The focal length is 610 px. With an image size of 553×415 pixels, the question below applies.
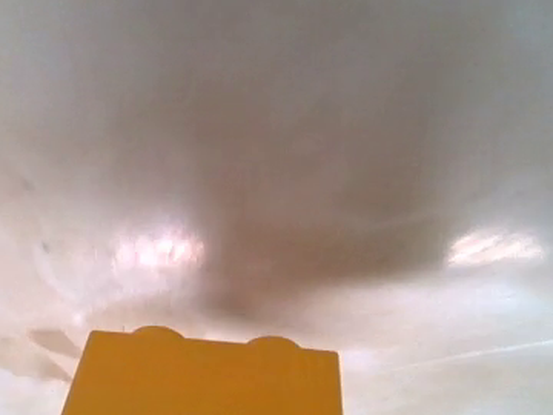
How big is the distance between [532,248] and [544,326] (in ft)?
0.054

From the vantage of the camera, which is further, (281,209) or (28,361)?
(28,361)

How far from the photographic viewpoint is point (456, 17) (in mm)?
84

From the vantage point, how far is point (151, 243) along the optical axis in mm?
109

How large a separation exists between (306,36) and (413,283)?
46 millimetres

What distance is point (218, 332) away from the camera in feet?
0.386

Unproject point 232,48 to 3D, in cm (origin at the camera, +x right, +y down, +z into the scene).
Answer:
(-0.6, -2.3, 8.9)

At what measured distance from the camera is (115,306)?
0.386 feet

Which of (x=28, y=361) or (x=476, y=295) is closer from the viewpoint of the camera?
(x=476, y=295)

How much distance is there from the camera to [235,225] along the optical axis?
4.11 inches

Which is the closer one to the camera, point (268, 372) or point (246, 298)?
point (268, 372)

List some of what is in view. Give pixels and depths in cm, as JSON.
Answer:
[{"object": "orange-yellow brick", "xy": [197, 412], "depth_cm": 6.6}]

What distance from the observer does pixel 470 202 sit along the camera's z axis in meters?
0.097

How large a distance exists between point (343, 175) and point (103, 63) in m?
0.041

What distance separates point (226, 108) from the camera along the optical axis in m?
0.093

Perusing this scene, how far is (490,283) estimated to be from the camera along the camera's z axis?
0.342 ft

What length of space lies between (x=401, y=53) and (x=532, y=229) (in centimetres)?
3.5

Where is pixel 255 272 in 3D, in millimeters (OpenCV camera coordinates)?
(-4, 12, 109)
